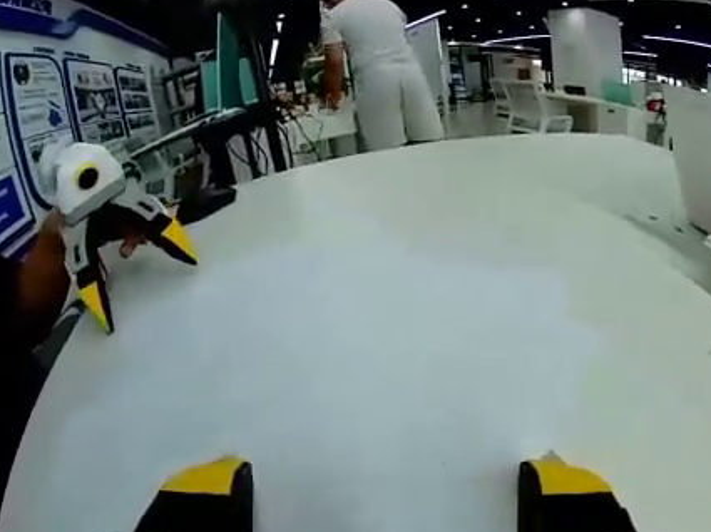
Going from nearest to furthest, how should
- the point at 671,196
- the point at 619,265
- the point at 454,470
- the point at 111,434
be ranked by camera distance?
the point at 454,470, the point at 111,434, the point at 619,265, the point at 671,196

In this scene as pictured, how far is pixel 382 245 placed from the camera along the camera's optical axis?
29.2 cm

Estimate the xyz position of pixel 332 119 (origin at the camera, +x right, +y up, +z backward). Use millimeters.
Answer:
(-149, 870, -1959)

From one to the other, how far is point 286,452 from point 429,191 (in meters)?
0.331

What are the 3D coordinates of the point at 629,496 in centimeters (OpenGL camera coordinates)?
(10.2, -8.4, -8.0)

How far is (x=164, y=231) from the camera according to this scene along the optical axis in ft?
0.978

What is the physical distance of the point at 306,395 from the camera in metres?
0.161

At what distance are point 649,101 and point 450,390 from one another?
165.55 inches

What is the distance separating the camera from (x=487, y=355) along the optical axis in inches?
6.44

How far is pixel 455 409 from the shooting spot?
0.140m

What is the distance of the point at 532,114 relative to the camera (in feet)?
9.078

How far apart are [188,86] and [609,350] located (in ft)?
17.555

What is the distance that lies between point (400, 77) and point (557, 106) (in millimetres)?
2808

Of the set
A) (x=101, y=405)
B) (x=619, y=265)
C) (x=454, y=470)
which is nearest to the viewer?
(x=454, y=470)

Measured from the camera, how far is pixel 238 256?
0.325 m

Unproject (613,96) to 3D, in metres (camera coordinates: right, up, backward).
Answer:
(2.848, 2.076, -2.881)

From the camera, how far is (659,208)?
0.295m

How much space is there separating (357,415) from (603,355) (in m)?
0.130

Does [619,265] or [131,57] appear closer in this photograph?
[619,265]

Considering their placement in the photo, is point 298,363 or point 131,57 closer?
point 298,363

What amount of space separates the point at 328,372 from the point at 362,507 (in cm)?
7.6

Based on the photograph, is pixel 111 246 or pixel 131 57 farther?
pixel 131 57

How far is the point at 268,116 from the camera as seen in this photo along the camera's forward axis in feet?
2.874
